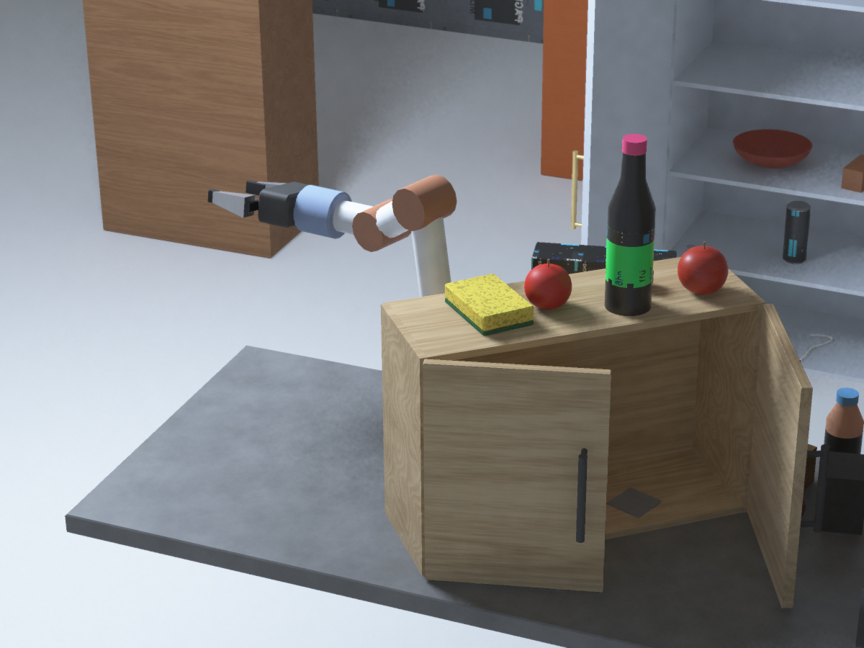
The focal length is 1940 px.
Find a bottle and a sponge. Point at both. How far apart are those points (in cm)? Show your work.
Bottle: at (631, 235), depth: about 243.0 cm
Sponge: at (489, 304), depth: about 245.3 cm
Difference across the image: about 19.7 cm
Depth difference = 245.3 - 243.0 = 2.3 cm
Distance = sqrt(difference across the image^2 + depth difference^2) = sqrt(19.7^2 + 2.3^2) = 19.8 cm
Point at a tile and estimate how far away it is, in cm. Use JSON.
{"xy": [634, 502], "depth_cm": 265.6}
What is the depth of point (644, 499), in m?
2.664
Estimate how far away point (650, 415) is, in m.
2.734
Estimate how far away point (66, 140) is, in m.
5.655
